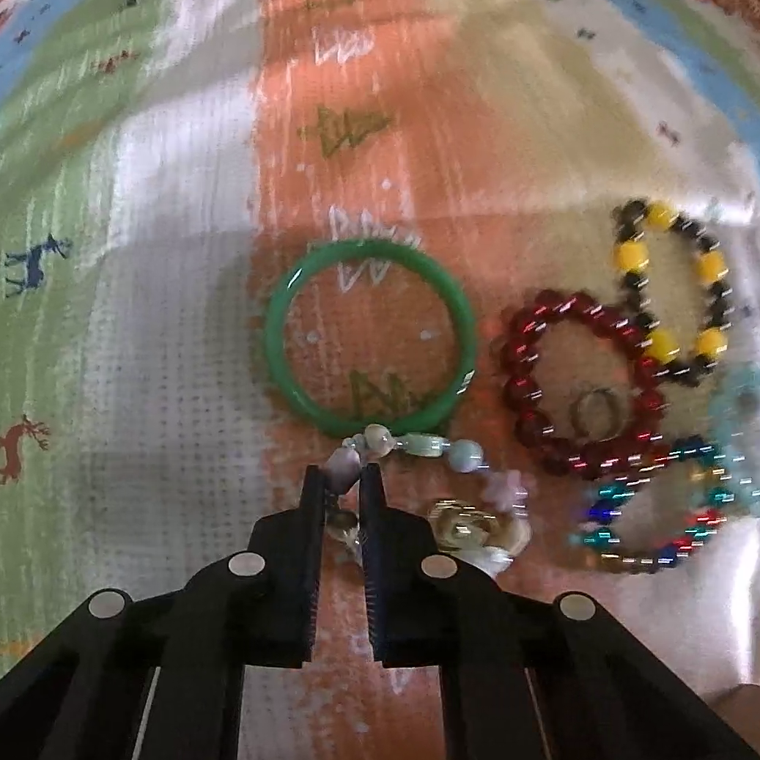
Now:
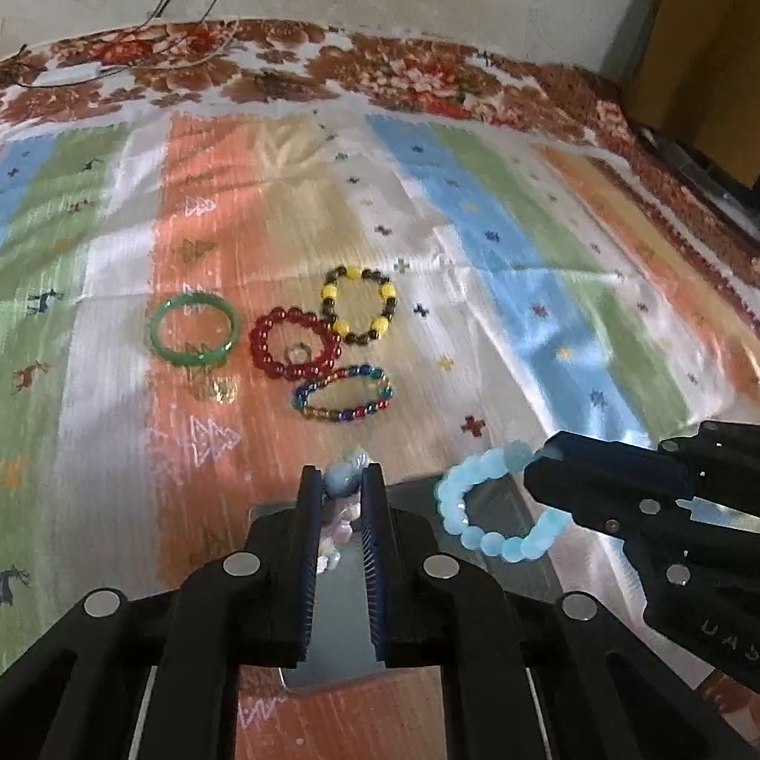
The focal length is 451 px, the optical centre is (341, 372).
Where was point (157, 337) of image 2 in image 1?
[283, 355]
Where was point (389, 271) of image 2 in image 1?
[702, 222]
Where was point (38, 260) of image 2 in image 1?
[31, 175]
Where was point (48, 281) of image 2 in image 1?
[40, 217]
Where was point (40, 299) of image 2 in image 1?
[28, 260]
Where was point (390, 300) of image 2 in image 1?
[718, 288]
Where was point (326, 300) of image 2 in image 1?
[629, 279]
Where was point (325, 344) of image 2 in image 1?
[638, 388]
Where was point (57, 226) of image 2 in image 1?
[71, 102]
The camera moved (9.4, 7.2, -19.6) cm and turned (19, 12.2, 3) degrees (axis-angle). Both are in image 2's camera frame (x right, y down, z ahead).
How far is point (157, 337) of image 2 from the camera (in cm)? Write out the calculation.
Match in image 1: (283, 355)
Lens distortion: too large to triangulate
Estimated depth ≈ 33.0 cm
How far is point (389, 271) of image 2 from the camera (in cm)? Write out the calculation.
Match in image 1: (702, 222)
Lens distortion: too large to triangulate
Estimated depth ≈ 41.4 cm
